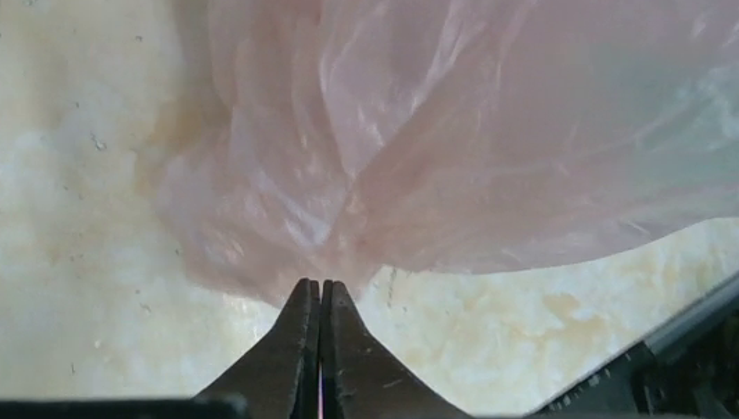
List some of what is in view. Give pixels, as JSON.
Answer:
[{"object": "pink film bag", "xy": [556, 70]}]

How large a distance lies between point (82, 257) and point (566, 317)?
24.3cm

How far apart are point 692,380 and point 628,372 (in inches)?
2.00

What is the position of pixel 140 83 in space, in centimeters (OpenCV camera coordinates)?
(-8.1, -4.4, 20.5)

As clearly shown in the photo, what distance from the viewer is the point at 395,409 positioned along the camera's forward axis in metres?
0.076

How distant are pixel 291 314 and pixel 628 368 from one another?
0.293 meters

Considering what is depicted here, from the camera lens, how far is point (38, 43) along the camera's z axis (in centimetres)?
18.7

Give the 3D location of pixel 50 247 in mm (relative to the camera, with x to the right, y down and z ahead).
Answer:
(-104, 12, 186)

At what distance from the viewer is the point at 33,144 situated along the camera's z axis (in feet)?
0.606

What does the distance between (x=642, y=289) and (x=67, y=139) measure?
0.320 meters

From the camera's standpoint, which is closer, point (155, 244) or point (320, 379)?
point (320, 379)

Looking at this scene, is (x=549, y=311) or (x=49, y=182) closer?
(x=49, y=182)

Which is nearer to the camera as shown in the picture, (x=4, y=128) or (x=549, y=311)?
(x=4, y=128)

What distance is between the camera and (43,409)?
3.3cm

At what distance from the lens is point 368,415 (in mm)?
72

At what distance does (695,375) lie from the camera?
373 millimetres

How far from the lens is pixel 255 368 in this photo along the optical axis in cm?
9.2

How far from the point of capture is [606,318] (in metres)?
0.344
